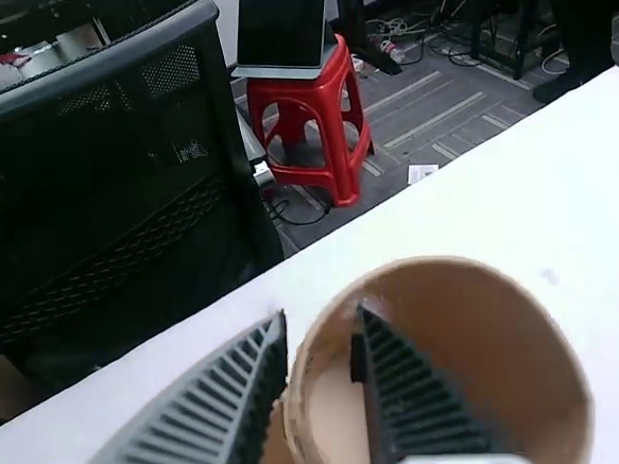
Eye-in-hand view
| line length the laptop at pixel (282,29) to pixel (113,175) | 87.4 cm |
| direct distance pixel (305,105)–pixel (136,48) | 91.3 cm |
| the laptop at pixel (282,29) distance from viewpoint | 129.4 cm |
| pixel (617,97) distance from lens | 53.0 cm |
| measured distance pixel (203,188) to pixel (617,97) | 51.5 cm |
